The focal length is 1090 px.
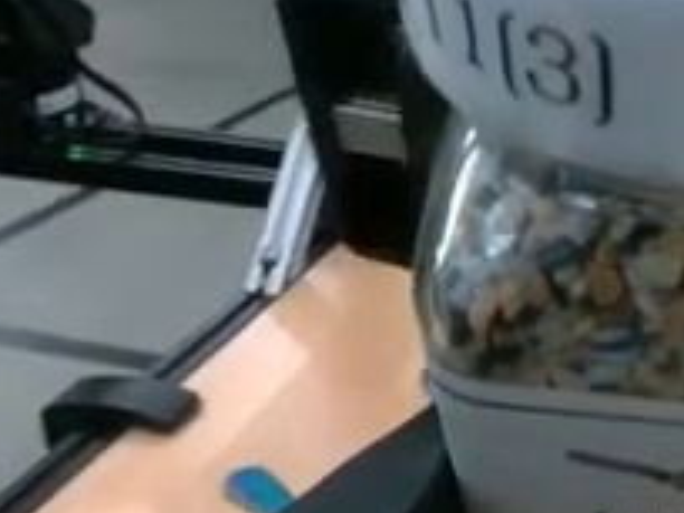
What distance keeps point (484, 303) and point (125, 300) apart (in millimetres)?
2414

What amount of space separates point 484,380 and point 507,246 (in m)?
0.011

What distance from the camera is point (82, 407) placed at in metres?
0.486

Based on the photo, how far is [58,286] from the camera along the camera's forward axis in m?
2.516

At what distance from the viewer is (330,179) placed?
0.189 m

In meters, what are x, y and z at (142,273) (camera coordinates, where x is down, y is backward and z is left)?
(0.037, -2.572, 0.421)

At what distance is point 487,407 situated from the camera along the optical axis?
8.1 cm

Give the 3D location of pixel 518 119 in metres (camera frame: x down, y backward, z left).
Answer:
(-0.008, -0.066, -0.011)

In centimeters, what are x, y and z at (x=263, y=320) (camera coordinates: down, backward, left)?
(3.2, -56.6, 3.6)

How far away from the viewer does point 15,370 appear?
218.2 centimetres

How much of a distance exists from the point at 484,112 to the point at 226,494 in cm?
38.1

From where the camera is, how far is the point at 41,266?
8.578 feet

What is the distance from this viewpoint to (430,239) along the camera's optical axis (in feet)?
0.267

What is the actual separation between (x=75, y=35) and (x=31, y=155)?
0.084m

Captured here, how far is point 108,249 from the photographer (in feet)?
8.865

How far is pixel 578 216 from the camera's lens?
7.1 cm

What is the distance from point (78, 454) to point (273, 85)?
2.979 metres
